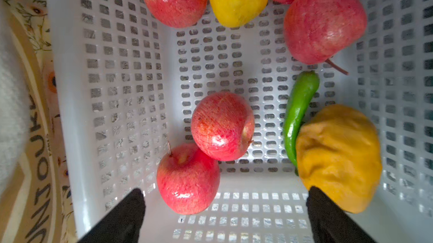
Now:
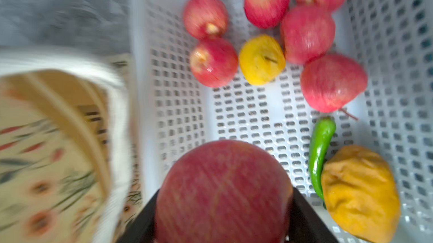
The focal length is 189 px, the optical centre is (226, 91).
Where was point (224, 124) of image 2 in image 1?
[189, 78]
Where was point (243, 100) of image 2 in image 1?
[213, 48]
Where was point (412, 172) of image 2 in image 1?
[402, 135]
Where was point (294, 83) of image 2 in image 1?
[276, 30]
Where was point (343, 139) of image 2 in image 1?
[325, 100]
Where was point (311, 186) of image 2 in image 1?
[283, 151]
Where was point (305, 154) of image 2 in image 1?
[280, 115]
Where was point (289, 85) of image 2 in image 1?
[269, 32]
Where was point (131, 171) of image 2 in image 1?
[23, 120]
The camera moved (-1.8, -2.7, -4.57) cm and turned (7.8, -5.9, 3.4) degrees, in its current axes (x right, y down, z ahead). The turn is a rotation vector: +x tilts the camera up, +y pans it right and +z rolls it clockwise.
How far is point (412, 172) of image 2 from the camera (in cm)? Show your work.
Match in image 1: (402, 135)
Lens distortion: small, but non-square pixels can throw off triangulation
Depth by eye ≈ 17.0 cm
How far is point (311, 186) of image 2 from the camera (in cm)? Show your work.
Match in image 1: (283, 151)
Lens distortion: small, but non-square pixels can throw off triangulation
Depth by eye ≈ 23.8 cm
